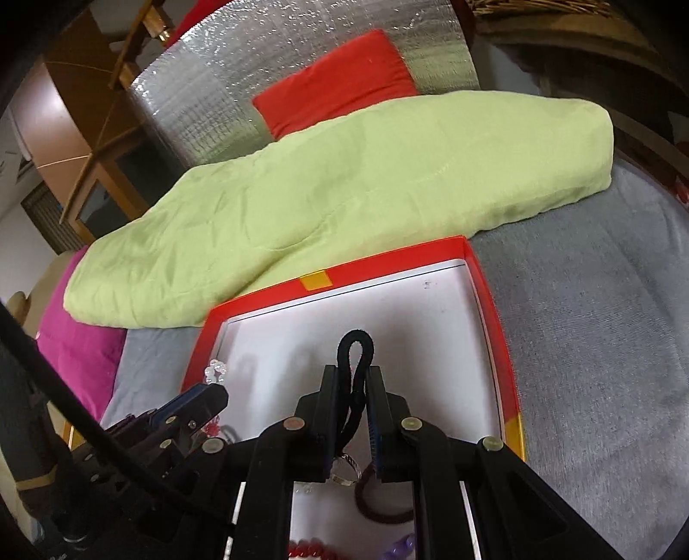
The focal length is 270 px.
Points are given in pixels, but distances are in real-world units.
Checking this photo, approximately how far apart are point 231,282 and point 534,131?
335 mm

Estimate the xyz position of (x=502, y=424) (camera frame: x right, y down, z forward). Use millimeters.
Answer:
(83, 65, 115)

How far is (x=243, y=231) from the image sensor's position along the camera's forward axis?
252 millimetres

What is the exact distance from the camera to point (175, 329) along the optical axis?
32.8 centimetres

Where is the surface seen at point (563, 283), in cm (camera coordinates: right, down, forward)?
(16.2, -1.5, 15.2)

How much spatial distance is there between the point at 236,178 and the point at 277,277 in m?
0.236

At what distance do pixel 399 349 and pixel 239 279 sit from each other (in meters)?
0.177

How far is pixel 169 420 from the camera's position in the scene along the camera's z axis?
0.342 feet

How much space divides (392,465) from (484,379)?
100 millimetres

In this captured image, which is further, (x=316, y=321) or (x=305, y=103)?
(x=305, y=103)

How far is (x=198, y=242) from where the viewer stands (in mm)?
273

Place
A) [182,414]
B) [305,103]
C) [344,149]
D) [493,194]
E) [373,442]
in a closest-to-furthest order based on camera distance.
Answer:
[373,442], [182,414], [493,194], [344,149], [305,103]

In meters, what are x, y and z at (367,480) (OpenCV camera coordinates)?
(0.010, 0.100, 0.126)

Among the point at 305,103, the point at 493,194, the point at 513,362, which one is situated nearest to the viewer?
the point at 513,362

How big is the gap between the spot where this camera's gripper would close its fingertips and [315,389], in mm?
63

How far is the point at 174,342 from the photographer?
312mm

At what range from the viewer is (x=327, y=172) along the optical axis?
24.2 centimetres

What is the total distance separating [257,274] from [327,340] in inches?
4.38

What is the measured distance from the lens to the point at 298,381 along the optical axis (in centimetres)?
19.1

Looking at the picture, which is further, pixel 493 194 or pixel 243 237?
pixel 243 237

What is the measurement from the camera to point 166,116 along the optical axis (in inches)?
20.77

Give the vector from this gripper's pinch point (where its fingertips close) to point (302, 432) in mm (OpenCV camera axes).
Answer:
(-15, 3, -56)

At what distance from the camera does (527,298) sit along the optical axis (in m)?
0.159

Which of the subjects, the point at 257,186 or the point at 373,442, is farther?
the point at 257,186

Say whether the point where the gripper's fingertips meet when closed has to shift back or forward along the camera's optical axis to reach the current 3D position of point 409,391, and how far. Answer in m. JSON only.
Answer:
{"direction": "forward", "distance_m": 0.024}

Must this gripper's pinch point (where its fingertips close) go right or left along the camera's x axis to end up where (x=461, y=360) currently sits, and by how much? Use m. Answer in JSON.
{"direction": "right", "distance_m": 0.068}

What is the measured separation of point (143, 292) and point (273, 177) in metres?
0.225
